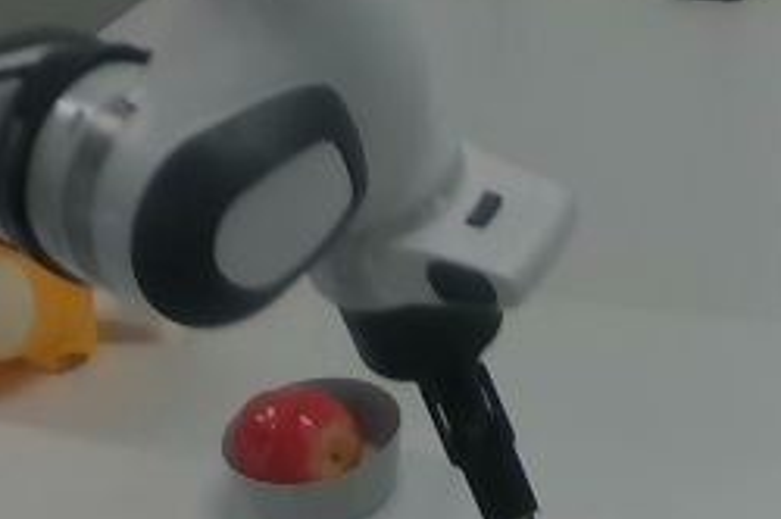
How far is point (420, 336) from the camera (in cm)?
87.2
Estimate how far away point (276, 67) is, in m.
0.749
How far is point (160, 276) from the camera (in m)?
0.740
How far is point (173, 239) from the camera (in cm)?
73.1
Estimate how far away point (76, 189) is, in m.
0.750
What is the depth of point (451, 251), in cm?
81.6
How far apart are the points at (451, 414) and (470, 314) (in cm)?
5.3
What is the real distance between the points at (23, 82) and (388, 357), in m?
0.210
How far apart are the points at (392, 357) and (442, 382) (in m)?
0.027
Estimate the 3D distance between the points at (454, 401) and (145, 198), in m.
0.226
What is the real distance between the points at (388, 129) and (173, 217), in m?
0.113
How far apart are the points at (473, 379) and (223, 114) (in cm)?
21.4
